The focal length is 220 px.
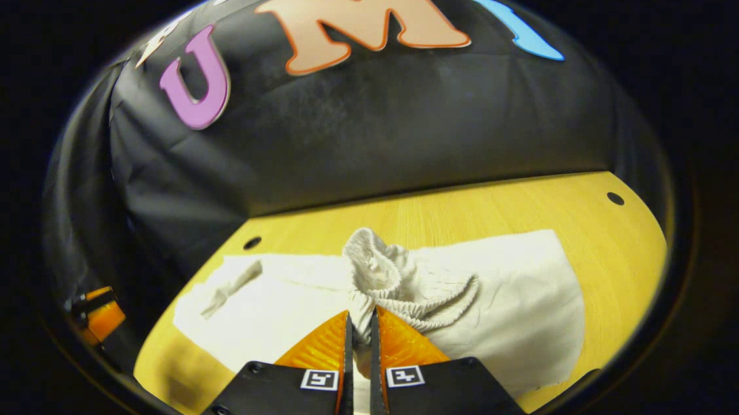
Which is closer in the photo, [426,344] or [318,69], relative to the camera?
[426,344]

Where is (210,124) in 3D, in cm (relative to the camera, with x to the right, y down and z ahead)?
(-33.5, -21.3, 32.6)

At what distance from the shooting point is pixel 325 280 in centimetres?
21.8

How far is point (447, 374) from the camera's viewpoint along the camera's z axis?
49mm

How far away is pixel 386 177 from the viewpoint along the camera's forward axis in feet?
1.498

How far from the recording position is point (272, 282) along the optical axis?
0.243 m

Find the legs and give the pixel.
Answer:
(265, 304)

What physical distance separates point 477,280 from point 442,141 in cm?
33.8

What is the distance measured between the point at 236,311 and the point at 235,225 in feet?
1.251

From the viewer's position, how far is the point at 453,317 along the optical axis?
0.129m

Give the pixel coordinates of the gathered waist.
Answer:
(395, 283)

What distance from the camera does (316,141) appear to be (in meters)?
0.394

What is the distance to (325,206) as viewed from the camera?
498mm

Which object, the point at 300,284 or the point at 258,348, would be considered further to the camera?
the point at 300,284

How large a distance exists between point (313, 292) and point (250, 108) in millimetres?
395

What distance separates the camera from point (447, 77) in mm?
315

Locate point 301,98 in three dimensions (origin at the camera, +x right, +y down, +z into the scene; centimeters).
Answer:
(-12.3, -23.8, 33.5)

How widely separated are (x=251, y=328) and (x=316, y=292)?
94mm

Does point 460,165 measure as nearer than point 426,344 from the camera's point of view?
No

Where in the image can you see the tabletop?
(616, 198)

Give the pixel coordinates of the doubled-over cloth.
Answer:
(513, 304)
